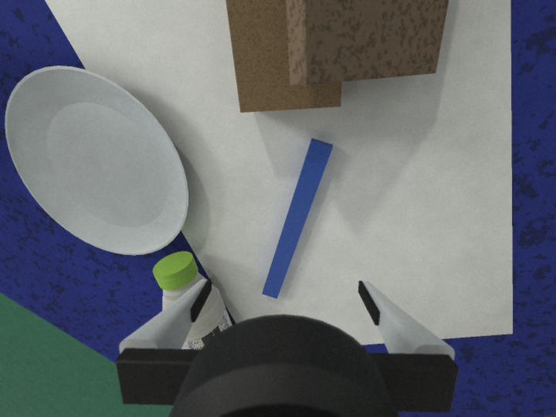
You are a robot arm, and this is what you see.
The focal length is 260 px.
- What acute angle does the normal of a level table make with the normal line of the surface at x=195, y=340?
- 24 deg.
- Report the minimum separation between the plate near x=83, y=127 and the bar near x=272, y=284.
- 2.7 inches.
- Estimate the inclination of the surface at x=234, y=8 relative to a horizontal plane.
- 0 deg.
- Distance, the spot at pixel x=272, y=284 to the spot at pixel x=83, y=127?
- 7.1 inches.
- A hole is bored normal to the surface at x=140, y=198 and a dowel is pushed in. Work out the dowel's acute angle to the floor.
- 90 deg.
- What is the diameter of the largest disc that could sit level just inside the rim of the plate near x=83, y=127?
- 5.4 inches.
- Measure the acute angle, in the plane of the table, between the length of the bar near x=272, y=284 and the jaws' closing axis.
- 75 deg.
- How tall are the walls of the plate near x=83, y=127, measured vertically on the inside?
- 0.4 inches.
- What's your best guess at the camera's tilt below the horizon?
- 61 deg.
